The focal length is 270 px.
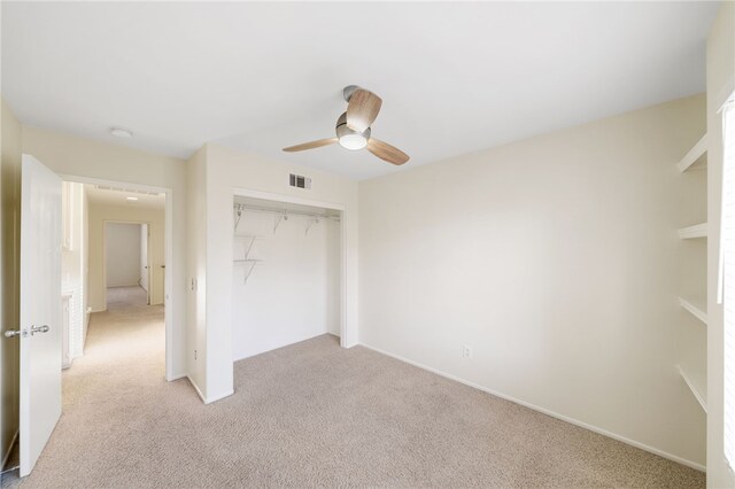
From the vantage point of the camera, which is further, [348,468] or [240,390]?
[240,390]

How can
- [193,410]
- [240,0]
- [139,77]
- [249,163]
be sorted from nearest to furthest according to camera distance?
[240,0] < [139,77] < [193,410] < [249,163]

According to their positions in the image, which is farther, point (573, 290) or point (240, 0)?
point (573, 290)

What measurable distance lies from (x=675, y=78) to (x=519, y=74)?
945 mm

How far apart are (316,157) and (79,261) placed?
3.97m

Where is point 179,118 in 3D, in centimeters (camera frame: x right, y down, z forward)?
(-144, -97, 210)

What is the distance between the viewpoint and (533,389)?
8.00 ft

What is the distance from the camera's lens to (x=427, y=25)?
1.21 meters

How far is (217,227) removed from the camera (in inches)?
103

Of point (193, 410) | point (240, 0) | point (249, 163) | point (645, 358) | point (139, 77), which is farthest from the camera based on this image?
point (249, 163)

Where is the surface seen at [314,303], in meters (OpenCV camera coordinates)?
(-0.86, 0.95, 4.40)

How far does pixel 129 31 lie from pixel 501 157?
2771 mm

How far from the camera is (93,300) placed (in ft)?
19.3

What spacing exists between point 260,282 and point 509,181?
327 cm

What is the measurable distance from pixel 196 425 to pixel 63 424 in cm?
106

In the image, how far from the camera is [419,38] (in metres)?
1.29

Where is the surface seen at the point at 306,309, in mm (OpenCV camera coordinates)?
(-965, 1020, 4289)

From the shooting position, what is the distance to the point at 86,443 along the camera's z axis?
1.99 m

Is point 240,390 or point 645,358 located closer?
point 645,358

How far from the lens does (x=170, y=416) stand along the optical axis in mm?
2334

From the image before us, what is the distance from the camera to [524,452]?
1.94 meters

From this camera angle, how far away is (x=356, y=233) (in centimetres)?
404

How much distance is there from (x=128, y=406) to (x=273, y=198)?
2.35m
